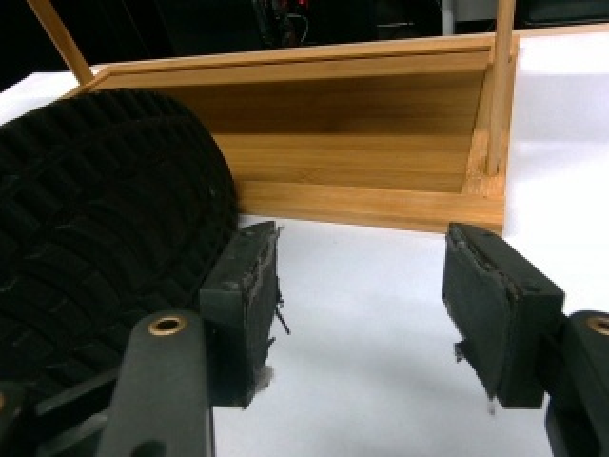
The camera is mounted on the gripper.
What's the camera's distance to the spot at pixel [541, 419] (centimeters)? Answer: Approximately 13.0 cm
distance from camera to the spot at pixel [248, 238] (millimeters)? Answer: Approximately 97 mm
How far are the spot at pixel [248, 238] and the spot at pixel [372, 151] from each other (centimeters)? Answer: Approximately 17.6 cm
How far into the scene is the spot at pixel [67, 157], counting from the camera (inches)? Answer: Approximately 5.8 in
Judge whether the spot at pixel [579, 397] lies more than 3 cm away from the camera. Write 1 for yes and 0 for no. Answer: 1
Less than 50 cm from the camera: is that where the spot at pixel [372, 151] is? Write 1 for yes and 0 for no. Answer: 1
